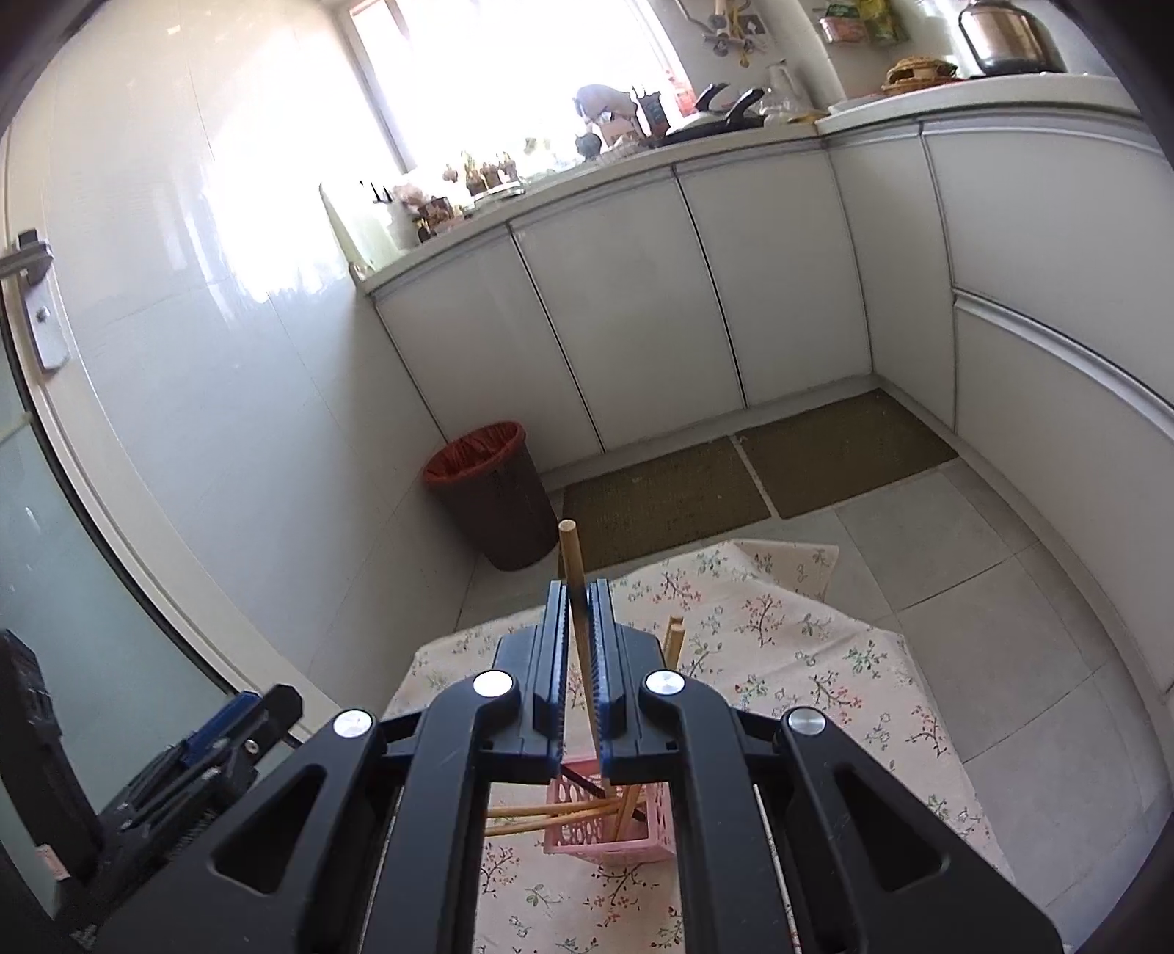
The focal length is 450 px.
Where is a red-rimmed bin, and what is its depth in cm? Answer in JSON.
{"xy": [486, 481], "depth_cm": 95.2}
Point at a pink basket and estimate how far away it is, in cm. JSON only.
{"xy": [650, 839], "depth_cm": 21.2}
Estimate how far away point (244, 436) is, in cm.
56.5
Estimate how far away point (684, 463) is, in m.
1.19
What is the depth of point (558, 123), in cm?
121.0
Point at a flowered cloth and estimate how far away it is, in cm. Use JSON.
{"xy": [764, 641], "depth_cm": 40.7}
